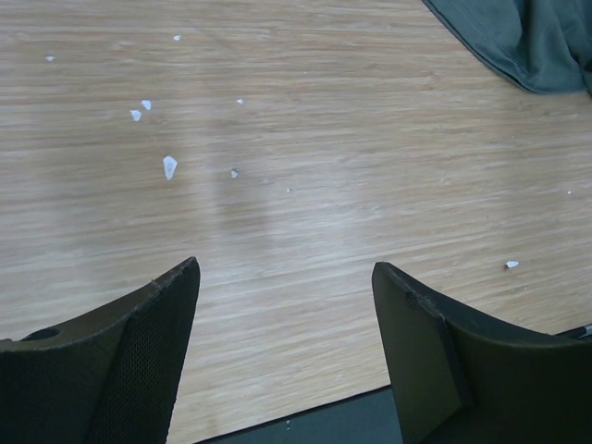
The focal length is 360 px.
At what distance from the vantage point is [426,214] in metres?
0.334

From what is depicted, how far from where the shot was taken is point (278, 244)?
11.58 inches

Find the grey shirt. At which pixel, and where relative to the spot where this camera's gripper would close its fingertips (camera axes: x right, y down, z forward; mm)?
(518,37), offset (208, -190, 182)

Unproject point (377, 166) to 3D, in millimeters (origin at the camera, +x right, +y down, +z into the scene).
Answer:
(70, -49, 313)

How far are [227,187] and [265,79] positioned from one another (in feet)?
0.285

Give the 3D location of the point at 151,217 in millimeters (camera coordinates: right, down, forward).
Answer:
(-105, -4, 262)

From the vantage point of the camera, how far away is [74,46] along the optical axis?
9.22 inches

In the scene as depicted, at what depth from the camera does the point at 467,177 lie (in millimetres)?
343

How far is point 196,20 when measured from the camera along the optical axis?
25.5 centimetres

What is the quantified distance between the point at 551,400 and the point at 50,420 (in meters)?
0.080

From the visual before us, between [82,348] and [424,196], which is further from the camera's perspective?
[424,196]

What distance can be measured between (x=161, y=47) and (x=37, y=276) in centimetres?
17.8

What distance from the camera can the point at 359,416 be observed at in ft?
1.106

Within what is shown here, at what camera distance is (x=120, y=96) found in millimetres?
246

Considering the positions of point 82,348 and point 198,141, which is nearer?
point 82,348

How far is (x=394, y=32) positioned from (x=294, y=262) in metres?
0.209

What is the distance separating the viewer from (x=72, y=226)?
0.808ft

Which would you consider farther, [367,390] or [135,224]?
[367,390]
